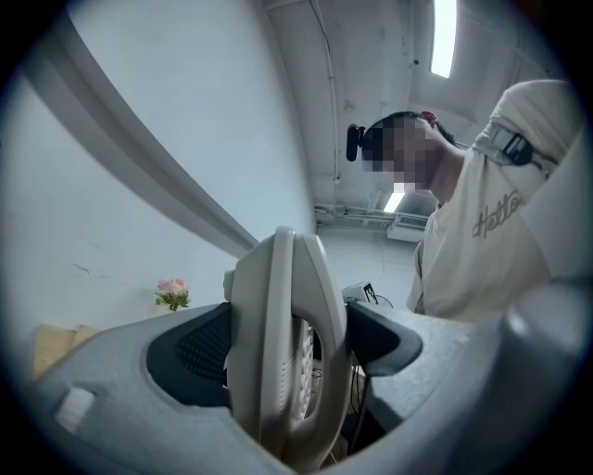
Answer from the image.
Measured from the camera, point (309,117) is 145.7 cm away.
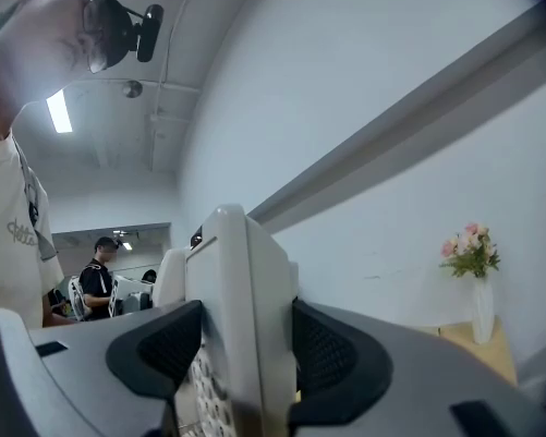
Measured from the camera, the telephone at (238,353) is 6.3 cm away.
